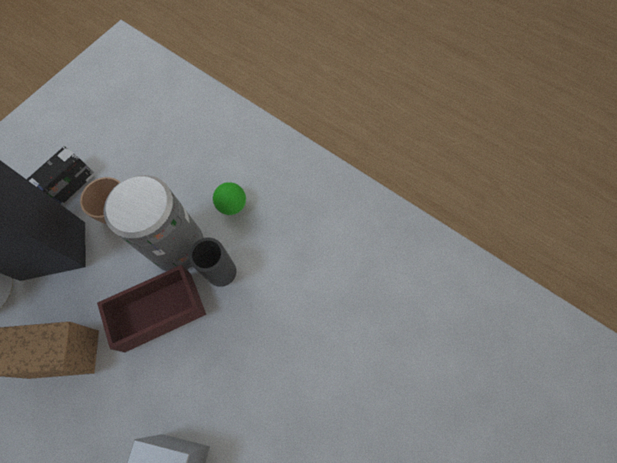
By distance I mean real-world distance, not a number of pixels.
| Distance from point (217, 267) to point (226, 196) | 97 millimetres |
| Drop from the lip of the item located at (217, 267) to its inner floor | 57 millimetres |
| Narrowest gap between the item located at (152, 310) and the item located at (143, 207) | 5 millimetres |
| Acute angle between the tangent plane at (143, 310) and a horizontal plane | 0° |
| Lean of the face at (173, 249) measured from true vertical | 0° |
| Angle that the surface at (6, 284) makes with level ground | 90° |
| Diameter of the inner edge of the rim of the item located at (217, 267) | 30 millimetres |
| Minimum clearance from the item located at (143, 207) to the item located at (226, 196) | 29 millimetres |
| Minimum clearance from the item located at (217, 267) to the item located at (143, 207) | 12 millimetres |
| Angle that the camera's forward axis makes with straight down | 22° |
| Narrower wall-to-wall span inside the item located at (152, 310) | 46 millimetres |
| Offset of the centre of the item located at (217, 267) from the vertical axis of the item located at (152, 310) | 83 millimetres |
